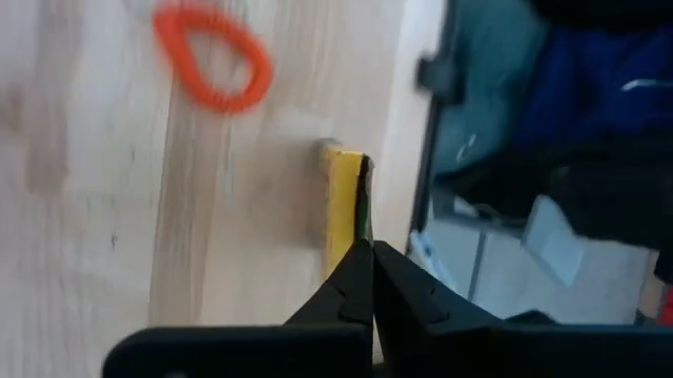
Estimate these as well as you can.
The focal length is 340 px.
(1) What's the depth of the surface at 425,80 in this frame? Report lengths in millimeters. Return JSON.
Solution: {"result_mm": 252}
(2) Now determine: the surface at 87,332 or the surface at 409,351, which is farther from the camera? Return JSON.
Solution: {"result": "surface at 87,332"}
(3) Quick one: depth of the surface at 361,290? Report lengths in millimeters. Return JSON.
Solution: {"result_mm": 71}
